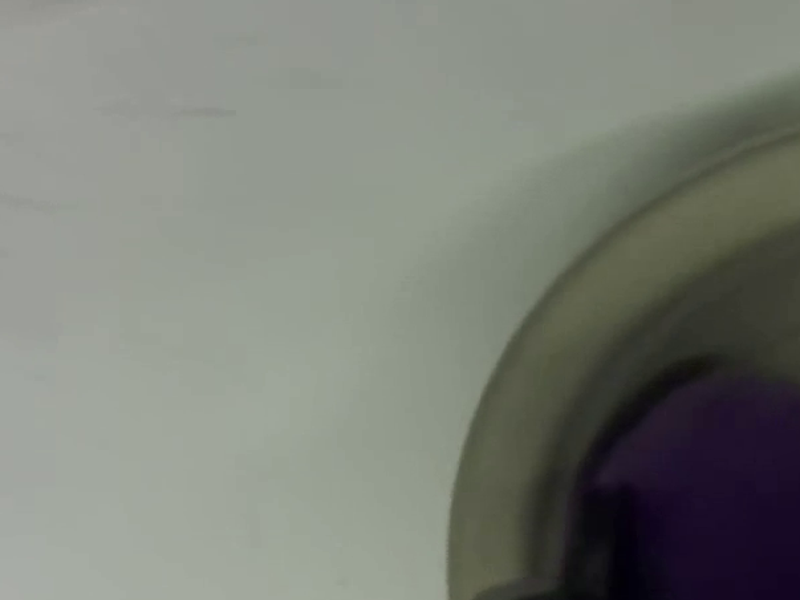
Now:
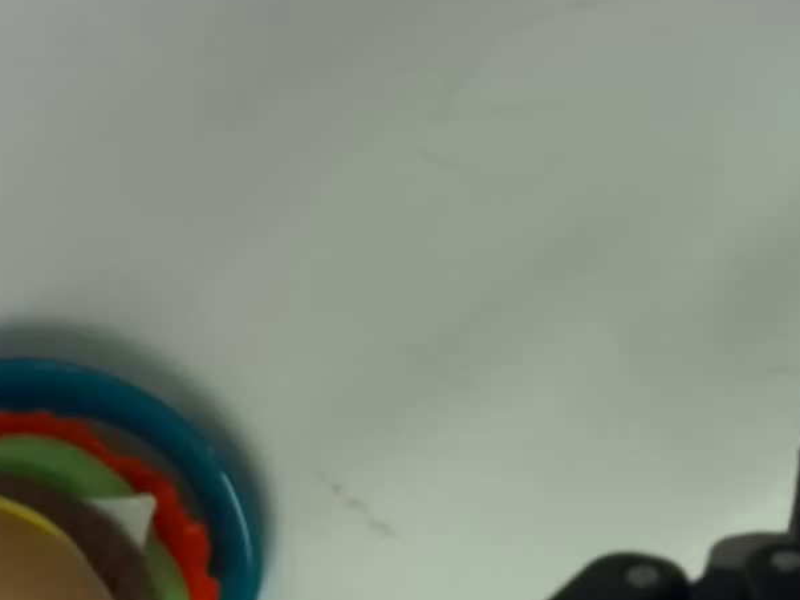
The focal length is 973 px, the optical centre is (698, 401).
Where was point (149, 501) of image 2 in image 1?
out of view
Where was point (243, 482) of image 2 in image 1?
out of view
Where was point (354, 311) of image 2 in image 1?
out of view
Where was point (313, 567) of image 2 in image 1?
out of view
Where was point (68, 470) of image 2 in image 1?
out of view
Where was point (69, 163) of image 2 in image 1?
out of view
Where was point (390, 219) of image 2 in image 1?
out of view
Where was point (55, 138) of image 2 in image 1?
out of view
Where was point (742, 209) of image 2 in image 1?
out of view
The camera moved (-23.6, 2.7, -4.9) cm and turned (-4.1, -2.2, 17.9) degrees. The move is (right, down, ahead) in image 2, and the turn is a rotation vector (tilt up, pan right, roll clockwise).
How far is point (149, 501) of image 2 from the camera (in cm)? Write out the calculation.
Same point in image 1: out of view, so can't triangulate
Depth by eye ~ 23.3 cm
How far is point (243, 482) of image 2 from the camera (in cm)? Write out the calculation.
Same point in image 1: out of view, so can't triangulate
Depth by eye ~ 26.1 cm
